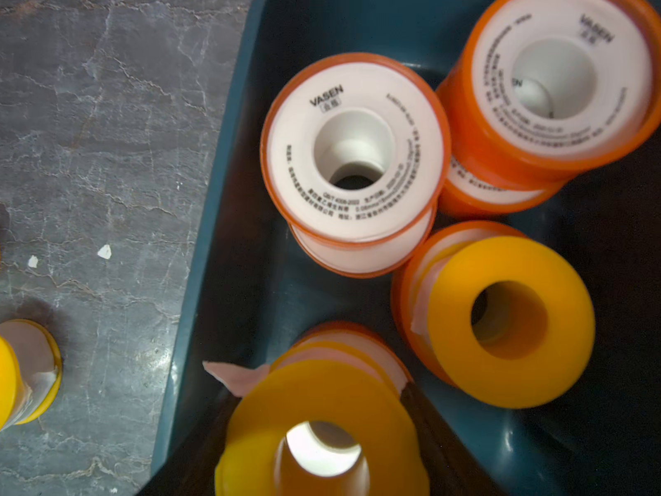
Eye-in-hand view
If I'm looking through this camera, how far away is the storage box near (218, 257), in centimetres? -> 10.0 cm.
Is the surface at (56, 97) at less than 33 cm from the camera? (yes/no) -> Yes.
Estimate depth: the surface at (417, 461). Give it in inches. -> 2.6 in.
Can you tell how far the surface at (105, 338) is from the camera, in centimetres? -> 16.0 cm.
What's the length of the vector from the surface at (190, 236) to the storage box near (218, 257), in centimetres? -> 7.7 cm.
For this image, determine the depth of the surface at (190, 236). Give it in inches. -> 6.4 in.
